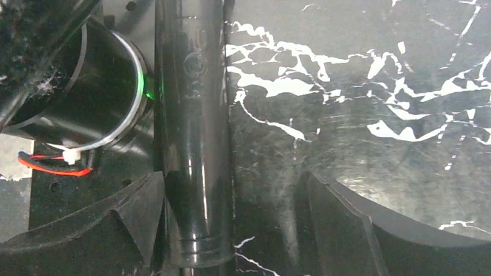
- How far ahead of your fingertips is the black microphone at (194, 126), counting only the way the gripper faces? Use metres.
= 0.020
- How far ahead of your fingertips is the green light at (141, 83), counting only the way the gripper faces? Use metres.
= 0.042
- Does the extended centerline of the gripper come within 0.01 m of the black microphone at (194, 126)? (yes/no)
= No.
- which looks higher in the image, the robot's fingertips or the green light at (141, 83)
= The green light at (141, 83).
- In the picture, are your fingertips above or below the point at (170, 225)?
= Above.
